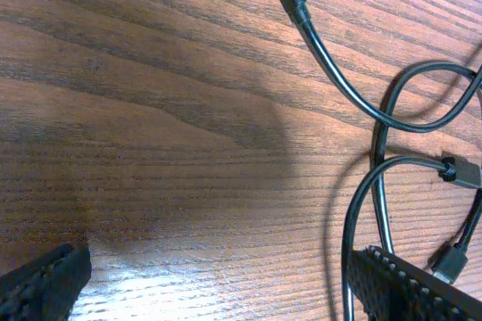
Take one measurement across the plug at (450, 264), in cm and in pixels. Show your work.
Actual size ≈ 1.6 cm
Endpoints: (439, 256), (461, 271)
Apparent size = √((461 − 439)² + (271 − 256)²) = 27 px
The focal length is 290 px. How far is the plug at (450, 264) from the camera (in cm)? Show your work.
Distance from the camera = focal length × actual size ÷ apparent size = 290 × 1.6 ÷ 27 = 17.2 cm
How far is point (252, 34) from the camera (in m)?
0.12
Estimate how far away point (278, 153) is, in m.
0.13
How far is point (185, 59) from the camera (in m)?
0.11
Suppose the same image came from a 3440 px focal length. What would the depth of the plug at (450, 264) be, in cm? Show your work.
Distance from the camera = focal length × actual size ÷ apparent size = 3440 × 1.6 ÷ 27 = 203.9 cm
